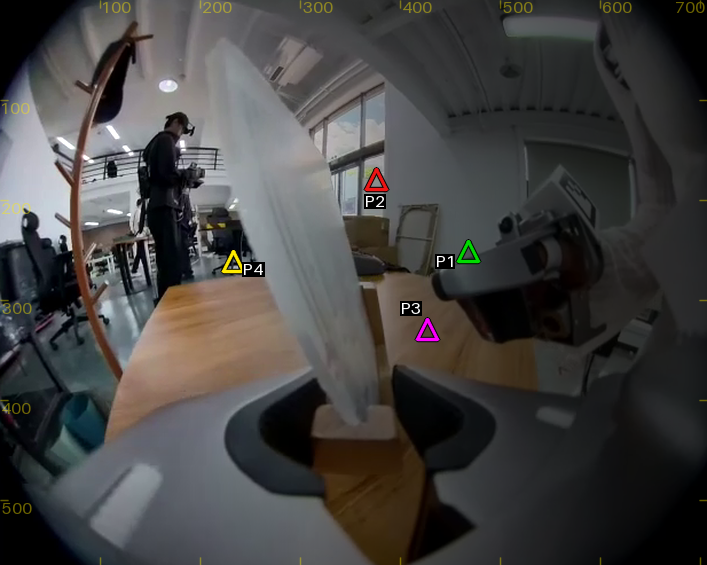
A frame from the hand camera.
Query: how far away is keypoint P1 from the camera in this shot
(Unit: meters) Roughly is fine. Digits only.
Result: 2.2
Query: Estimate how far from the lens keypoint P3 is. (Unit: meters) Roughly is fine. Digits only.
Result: 0.3
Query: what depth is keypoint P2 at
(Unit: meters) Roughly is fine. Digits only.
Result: 3.5
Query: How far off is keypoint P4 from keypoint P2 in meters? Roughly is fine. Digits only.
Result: 3.3
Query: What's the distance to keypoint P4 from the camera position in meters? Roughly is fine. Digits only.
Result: 2.6
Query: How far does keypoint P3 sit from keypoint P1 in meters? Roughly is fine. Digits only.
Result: 2.4
